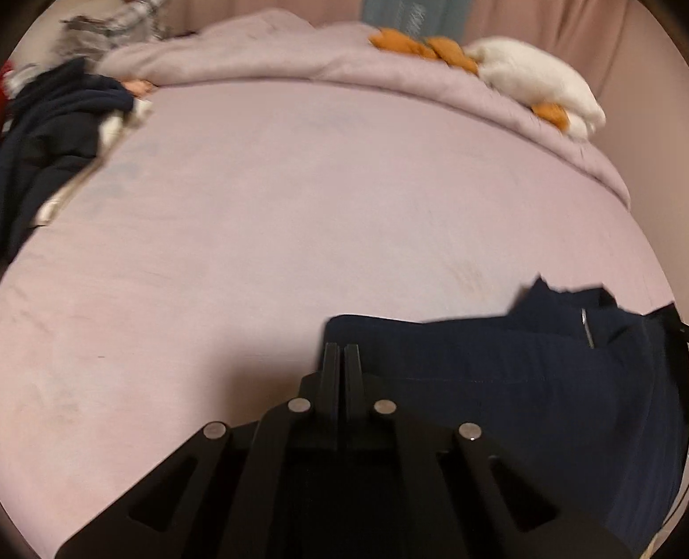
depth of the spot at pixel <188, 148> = 25.3 cm
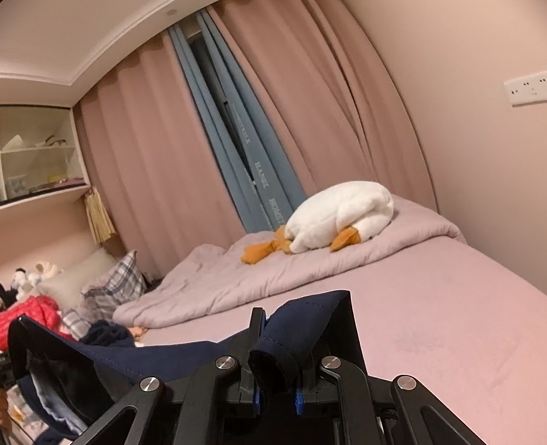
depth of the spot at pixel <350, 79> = 132.5 cm
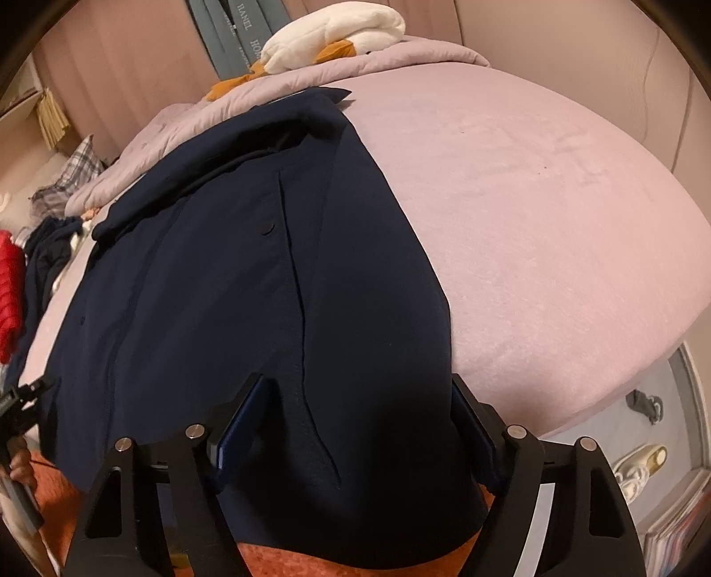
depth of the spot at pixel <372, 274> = 12.6 cm
